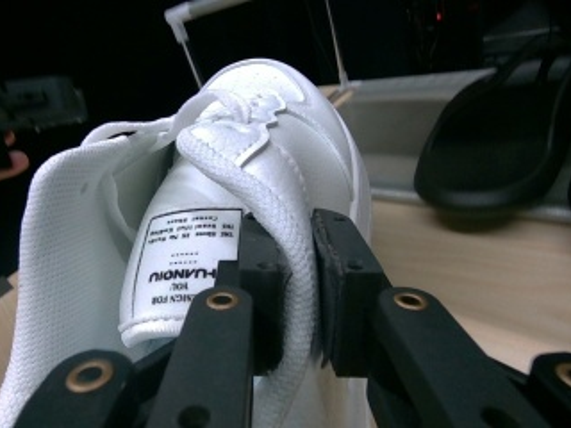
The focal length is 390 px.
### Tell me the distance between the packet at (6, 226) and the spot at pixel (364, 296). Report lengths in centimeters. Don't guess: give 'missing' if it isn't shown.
missing

### Locate the labelled tongue with one point. Don't guess: give 'missing' if it isn't shown.
(177, 259)

